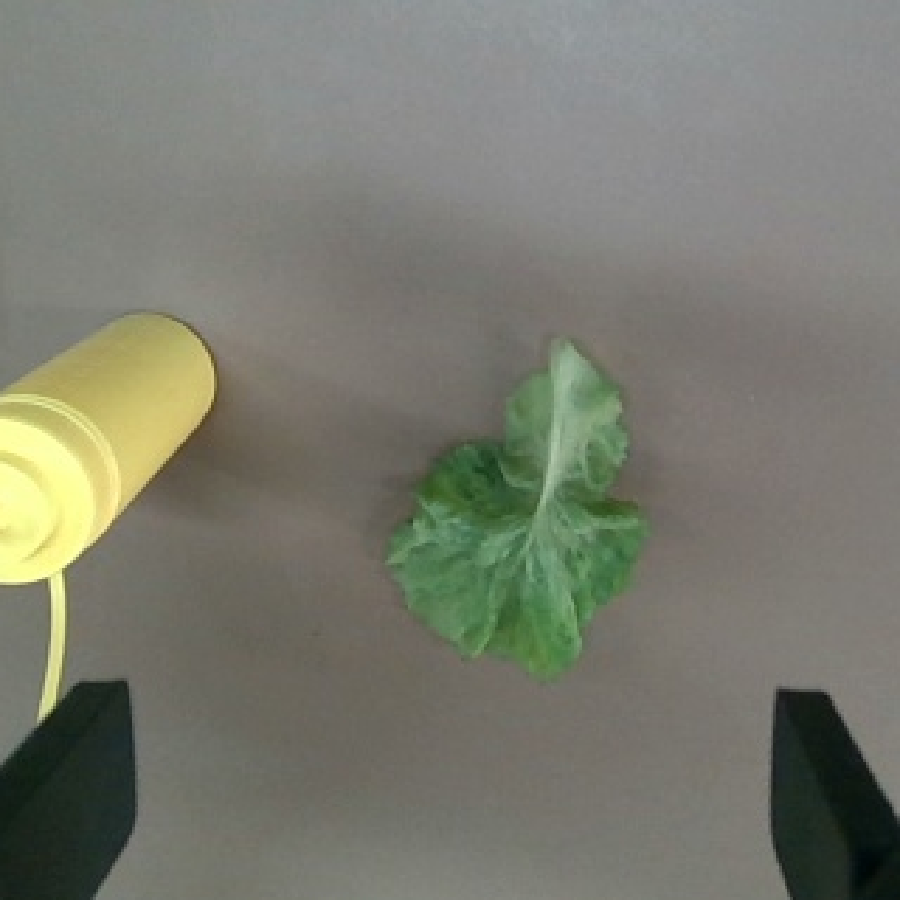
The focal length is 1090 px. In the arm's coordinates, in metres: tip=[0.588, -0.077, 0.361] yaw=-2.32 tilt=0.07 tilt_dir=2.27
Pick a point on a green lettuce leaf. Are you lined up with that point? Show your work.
Green lettuce leaf: at (513, 549)
Spot straight below the gripper: (511, 304)
Offset right in the picture ≈ 0.000 m
Offset up in the picture ≈ -0.117 m
Picture right, in the arm's axes = (cos(yaw), sin(yaw)) = (cos(-2.32), sin(-2.32)) = (-0.681, -0.732)
Picture up, in the arm's axes = (-sin(yaw), cos(yaw)) = (0.732, -0.681)
Move = offset right × picture right + offset up × picture up = 0.000 × (-0.681, -0.732) + (-0.117) × (0.732, -0.681) = (-0.086, 0.080) m
Target = tip + move = (0.588, -0.077) + (-0.086, 0.080) = (0.502, 0.003) m
Length of the move = √((-0.086)² + 0.080²) = 0.117 m
Lined up (within 0.02 m)? 0.117 ≥ 0.02, so no
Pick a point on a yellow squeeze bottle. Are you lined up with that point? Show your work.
Yellow squeeze bottle: at (37, 468)
Spot straight below the gripper: (511, 304)
Offset right in the picture ≈ -0.157 m
Offset up in the picture ≈ -0.028 m
Picture right, in the arm's axes = (cos(yaw), sin(yaw)) = (cos(-2.32), sin(-2.32)) = (-0.681, -0.732)
Picture up, in the arm's axes = (-sin(yaw), cos(yaw)) = (0.732, -0.681)
Move = offset right × picture right + offset up × picture up = -0.157 × (-0.681, -0.732) + (-0.028) × (0.732, -0.681) = (0.086, 0.134) m
Target = tip + move = (0.588, -0.077) + (0.086, 0.134) = (0.674, 0.057) m
Length of the move = √(0.086² + 0.134²) = 0.159 m
Lined up (within 0.02 m)? 0.159 ≥ 0.02, so no
